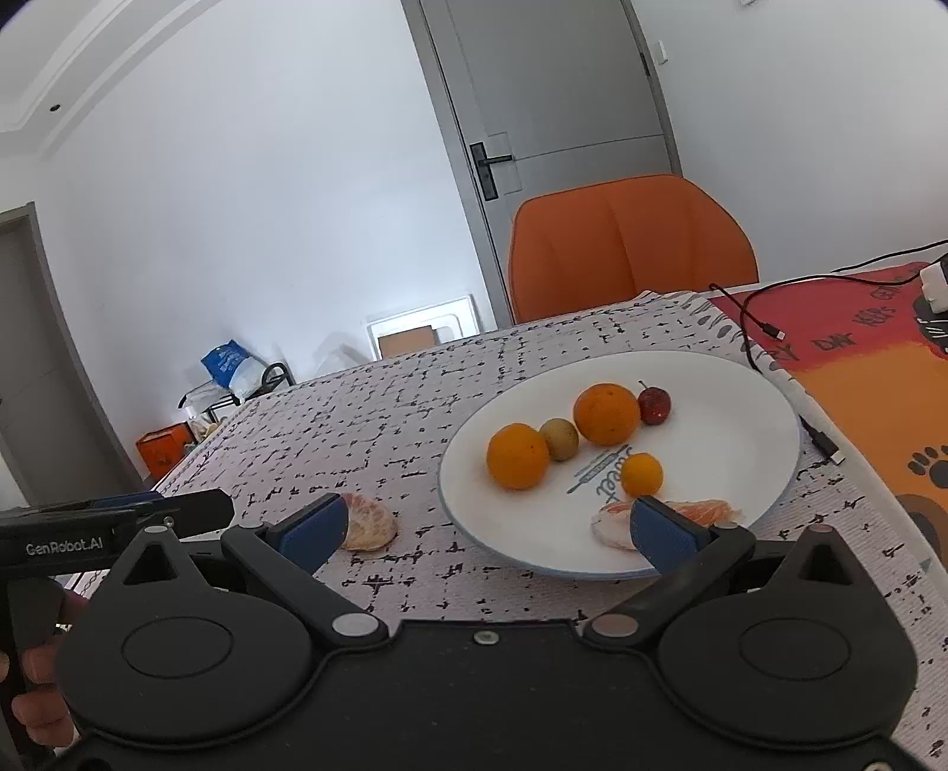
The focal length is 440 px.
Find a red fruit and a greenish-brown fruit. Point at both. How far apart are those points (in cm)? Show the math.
Red fruit: at (653, 405), depth ~ 27.4 cm
Greenish-brown fruit: at (560, 439), depth ~ 27.0 cm
Difference in the image plane ~ 6.6 cm
Depth difference = 27.4 - 27.0 = 0.4 cm
Straight-line distance = sqrt(difference in the image plane**2 + depth difference**2) = sqrt(6.6**2 + 0.4**2) = 6.6 cm
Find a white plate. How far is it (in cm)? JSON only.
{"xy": [711, 386], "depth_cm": 26.5}
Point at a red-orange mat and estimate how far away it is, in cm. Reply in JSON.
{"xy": [860, 368], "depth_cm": 27.4}
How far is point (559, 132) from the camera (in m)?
1.470
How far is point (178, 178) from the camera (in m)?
1.551
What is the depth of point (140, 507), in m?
0.134
